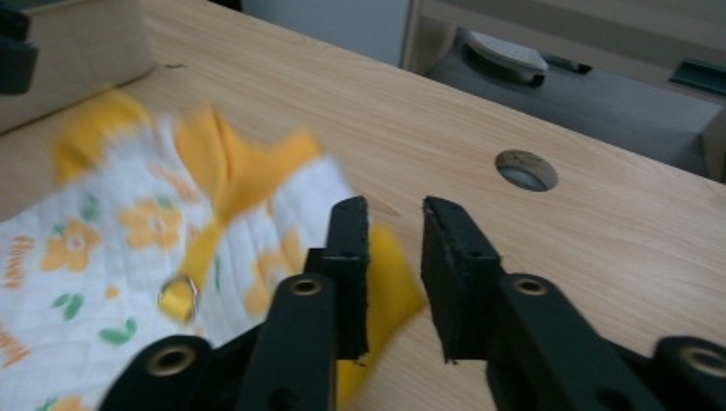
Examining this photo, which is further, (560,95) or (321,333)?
(560,95)

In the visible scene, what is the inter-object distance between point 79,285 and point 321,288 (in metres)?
0.169

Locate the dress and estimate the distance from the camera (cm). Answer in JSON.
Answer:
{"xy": [129, 249], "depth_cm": 18.4}

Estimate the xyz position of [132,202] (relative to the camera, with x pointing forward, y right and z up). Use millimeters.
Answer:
(192, -119, 2)

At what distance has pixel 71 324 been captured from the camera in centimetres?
16.4

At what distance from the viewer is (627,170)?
0.977ft

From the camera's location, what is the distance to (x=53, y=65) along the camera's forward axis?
26.1 centimetres

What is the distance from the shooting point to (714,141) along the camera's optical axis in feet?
4.242

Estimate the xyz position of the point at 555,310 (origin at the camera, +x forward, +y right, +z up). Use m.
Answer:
(0.063, 0.033, -0.018)

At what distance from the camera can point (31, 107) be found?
0.262 m

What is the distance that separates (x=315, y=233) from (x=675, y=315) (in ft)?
0.712

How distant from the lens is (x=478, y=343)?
0.078 meters

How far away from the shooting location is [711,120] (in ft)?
4.717

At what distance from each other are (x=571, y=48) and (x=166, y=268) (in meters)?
1.224

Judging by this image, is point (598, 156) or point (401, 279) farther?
point (598, 156)

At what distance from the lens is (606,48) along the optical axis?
3.337 feet

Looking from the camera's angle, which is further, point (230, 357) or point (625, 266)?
point (625, 266)

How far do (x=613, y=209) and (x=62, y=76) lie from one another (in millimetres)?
410
